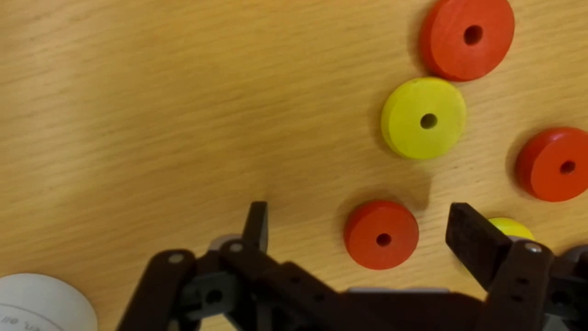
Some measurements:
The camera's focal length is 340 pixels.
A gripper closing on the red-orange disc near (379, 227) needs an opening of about 3.7 cm.
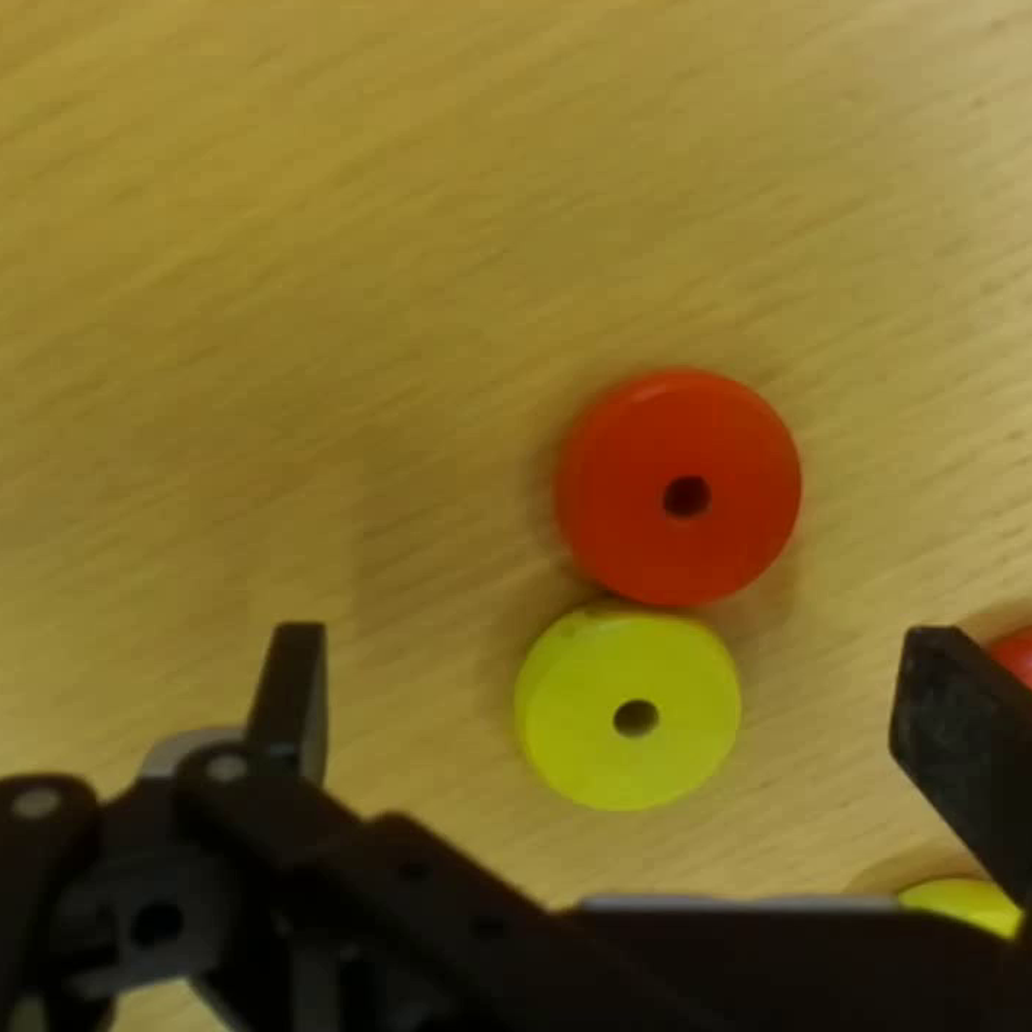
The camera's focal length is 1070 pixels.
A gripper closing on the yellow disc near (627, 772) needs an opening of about 3.7 cm.
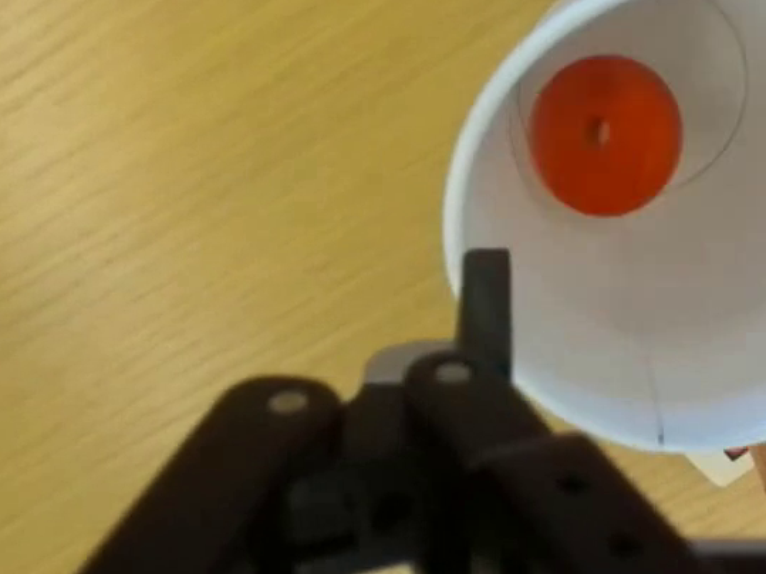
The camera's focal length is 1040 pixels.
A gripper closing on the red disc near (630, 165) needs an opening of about 3.7 cm.
